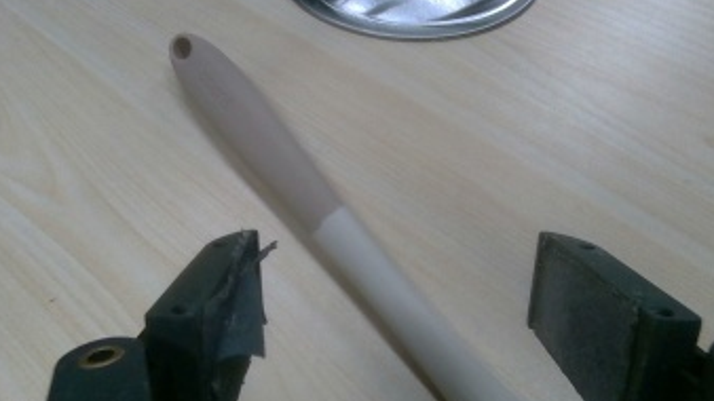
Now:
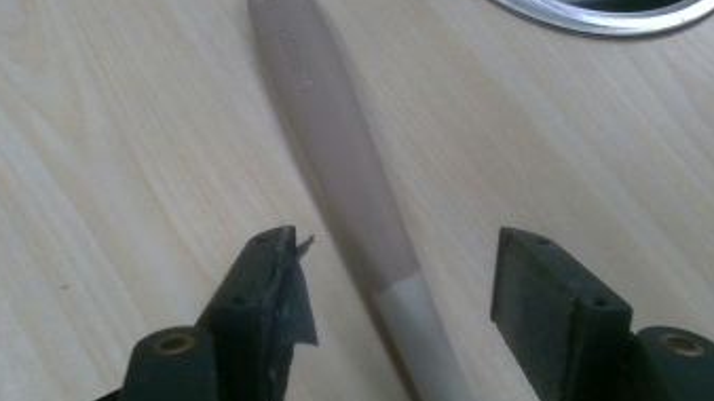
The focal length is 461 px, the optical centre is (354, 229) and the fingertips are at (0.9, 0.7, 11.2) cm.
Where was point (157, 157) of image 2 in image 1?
[120, 190]
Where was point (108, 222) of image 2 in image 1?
[85, 244]
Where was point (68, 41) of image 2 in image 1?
[35, 128]
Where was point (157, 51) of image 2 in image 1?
[108, 119]
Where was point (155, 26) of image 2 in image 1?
[104, 104]
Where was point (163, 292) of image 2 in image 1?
[137, 284]
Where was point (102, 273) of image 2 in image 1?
[84, 282]
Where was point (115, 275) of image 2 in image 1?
[95, 281]
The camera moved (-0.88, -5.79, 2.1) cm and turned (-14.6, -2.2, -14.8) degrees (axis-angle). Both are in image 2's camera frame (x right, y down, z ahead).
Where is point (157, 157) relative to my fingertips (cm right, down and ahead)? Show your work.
Match in image 1: (120, 190)
Lens distortion: small
Without the rotation = (120, 190) rotated by (14.6, 2.2, 14.8) degrees = (160, 8)
Disparity in y = 8 - 157 = -149 px
Pixels from centre = 8 - 229 = -221 px
Depth = (focal length × move down - pixels from centre × move ahead) / disparity = (461 × (-5.79) - (-221) × 2.1) / (-149) = (-2669.19 - (-464.1)) / (-149) = -2205.09 / (-149) = 14.8 cm
Right of the camera = (x - centre x) × depth / focal length = (157 - 354) × 14.8 / 461 = -6.3 cm
Down from the camera = (y - centre y) × depth / focal length = (157 - 229) × 14.8 / 461 = -2.3 cm
From the fingertips = (right, down, depth) - fingertips = (-6.3, -2.3, 14.8) - (0.9, 0.7, 11.2) = (-7.2, -3.0, 3.6) cm
Between the fingers? no
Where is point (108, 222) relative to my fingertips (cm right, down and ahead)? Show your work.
Match in image 1: (85, 244)
Lens distortion: small
Without the rotation = (85, 244) rotated by (14.6, 2.2, 14.8) degrees = (118, 57)
Disparity in y = 57 - 222 = -165 px
Pixels from centre = 57 - 229 = -172 px
Depth = (focal length × move down - pixels from centre × move ahead) / disparity = (461 × (-5.79) - (-172) × 2.1) / (-165) = (-2669.19 - (-361.2)) / (-165) = -2307.99 / (-165) = 14.0 cm
Right of the camera = (x - centre x) × depth / focal length = (108 - 354) × 14.0 / 461 = -7.5 cm
Down from the camera = (y - centre y) × depth / focal length = (222 - 229) × 14.0 / 461 = -0.2 cm
From the fingertips = (right, down, depth) - fingertips = (-7.5, -0.2, 14.0) - (0.9, 0.7, 11.2) = (-8.4, -0.9, 2.8) cm
Between the fingers? no
